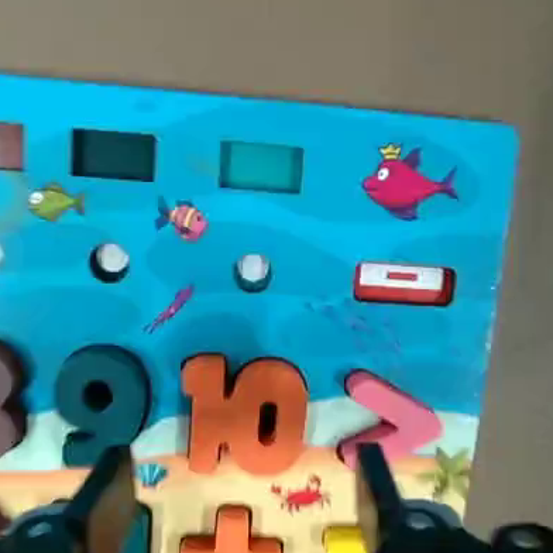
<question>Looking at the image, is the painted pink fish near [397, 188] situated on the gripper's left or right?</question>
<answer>It's right for the painted pink fish near [397, 188].</answer>
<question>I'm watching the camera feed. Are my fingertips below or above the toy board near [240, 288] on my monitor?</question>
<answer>In the frame, the fingertips are below the toy board near [240, 288].</answer>
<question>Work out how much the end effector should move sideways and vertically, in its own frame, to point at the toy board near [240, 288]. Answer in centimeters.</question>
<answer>The in-plane displacement from the gripper axis to the toy board near [240, 288] amounts to 0.4 centimeters left and 4.6 centimeters up.</answer>
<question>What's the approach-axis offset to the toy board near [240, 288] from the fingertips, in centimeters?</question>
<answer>2.6 centimeters forward.</answer>
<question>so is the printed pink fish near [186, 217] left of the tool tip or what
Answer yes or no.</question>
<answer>Yes</answer>
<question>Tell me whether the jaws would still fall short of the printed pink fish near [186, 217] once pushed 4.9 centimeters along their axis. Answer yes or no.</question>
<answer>No</answer>
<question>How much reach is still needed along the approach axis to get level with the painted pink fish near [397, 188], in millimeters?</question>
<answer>About 27 millimeters, forward only.</answer>
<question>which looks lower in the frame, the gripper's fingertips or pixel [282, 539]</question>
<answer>In the frame, pixel [282, 539] appears lower than the gripper's fingertips.</answer>
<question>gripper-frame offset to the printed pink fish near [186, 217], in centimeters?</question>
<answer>Move 2.0 centimeters left, 6.8 centimeters up and 2.3 centimeters forward.</answer>
